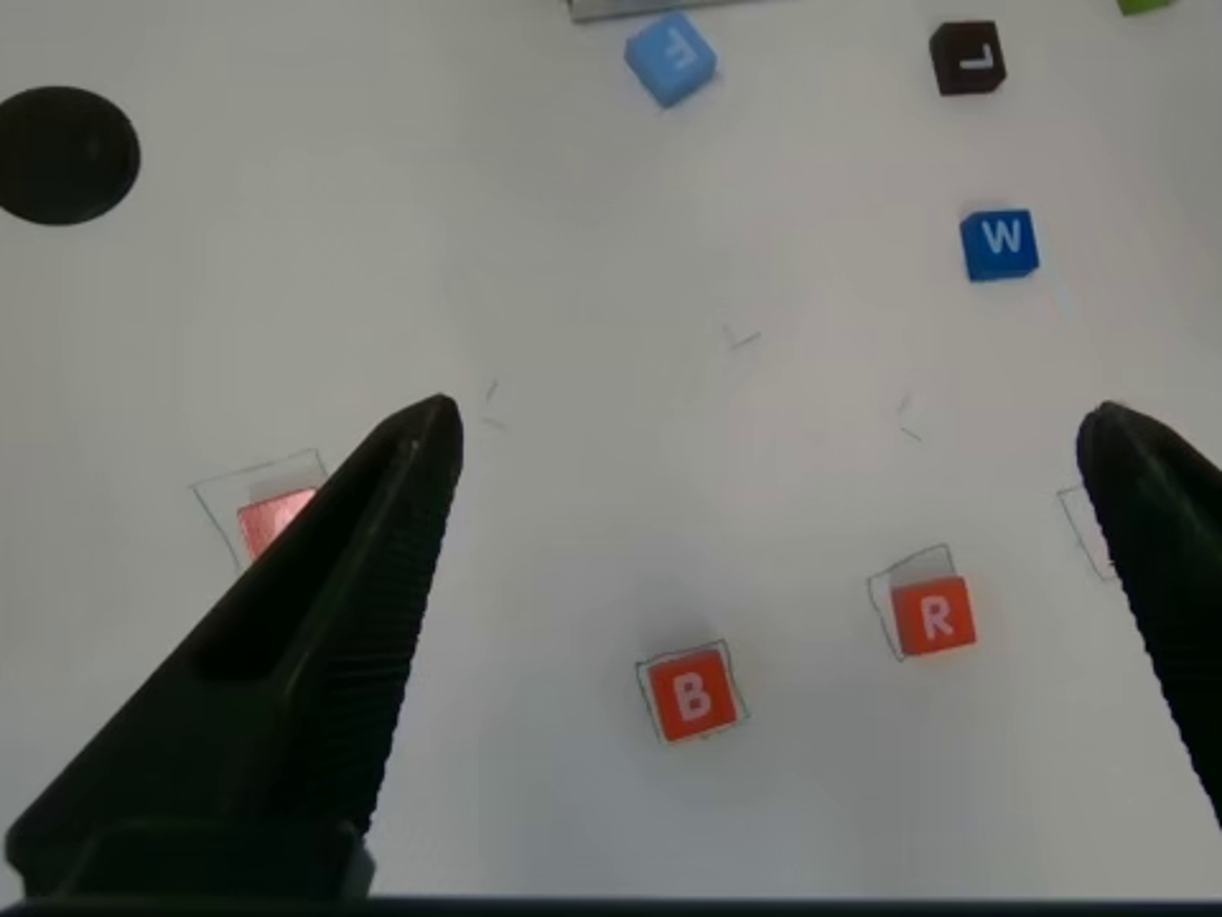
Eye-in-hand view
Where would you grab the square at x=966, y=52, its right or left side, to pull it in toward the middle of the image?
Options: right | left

left

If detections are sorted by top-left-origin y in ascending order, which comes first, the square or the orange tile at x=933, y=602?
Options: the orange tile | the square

the square

